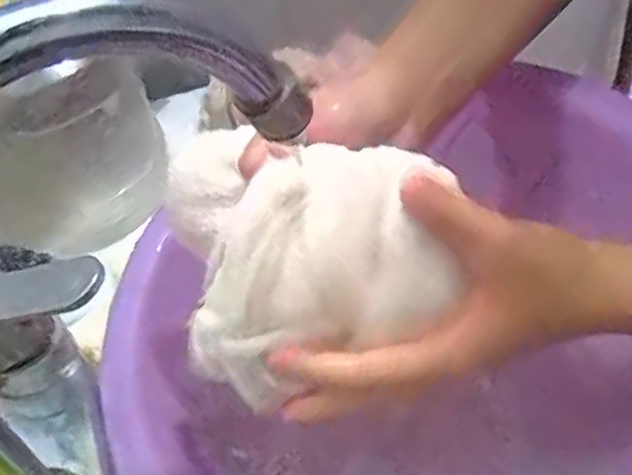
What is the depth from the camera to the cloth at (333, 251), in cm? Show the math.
Opposite edges: (166, 193), (461, 190)
Physical size across the view ~ 13.8 cm
Size in the image = sqrt((461 - 166)**2 + (193 - 190)**2) = 295 px
Focal length ~ 670 px
Depth = focal length * physical size / size in the image = 670 * 13.8 / 295 = 31.3 cm
